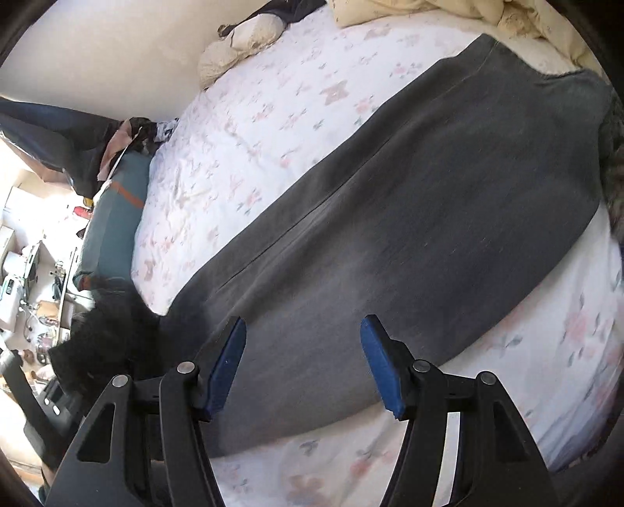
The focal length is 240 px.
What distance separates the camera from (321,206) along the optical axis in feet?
0.824

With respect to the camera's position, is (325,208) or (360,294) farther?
(325,208)

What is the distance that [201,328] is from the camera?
0.317m

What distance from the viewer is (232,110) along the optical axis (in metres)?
0.550

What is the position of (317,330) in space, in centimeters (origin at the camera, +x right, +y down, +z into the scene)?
(1.3, 6.3, 20.6)

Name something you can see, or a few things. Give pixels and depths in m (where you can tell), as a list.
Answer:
- floral bedsheet [272, 116]: 0.386 m
- dark grey pants [410, 218]: 0.180 m
- cream blanket [448, 12]

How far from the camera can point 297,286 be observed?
9.29 inches

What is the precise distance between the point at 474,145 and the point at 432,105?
66mm

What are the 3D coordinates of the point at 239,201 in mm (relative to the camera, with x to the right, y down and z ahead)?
(-102, -95, 374)

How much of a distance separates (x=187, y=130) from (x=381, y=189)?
40.11 inches

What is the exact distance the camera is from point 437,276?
15.5cm

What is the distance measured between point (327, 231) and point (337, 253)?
2.7 centimetres

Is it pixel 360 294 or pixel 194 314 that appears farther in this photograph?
pixel 194 314

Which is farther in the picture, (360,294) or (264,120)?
(264,120)

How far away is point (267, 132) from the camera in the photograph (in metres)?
0.380

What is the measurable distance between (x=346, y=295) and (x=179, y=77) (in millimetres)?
1604

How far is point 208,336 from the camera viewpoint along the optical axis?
0.306 m

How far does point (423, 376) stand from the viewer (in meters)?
0.068
